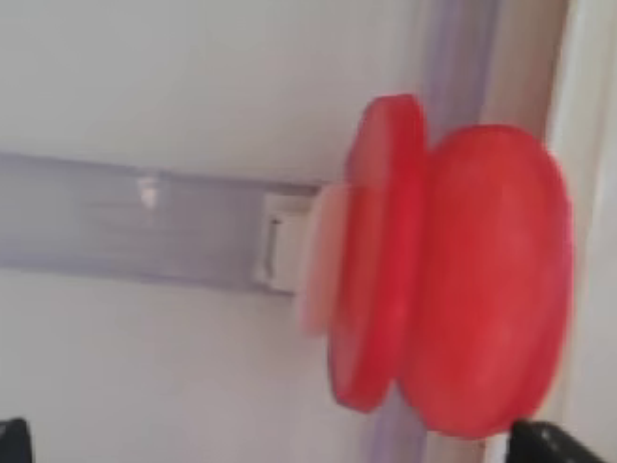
Input: So how far away from us is the spot at <166, 430> in this picture?
Output: roughly 283 millimeters
Input: please estimate depth for the spot at <46, 63>
Output: roughly 267 millimeters
Input: In this picture, how far from the camera is the spot at <518, 337>?
Output: roughly 207 millimeters
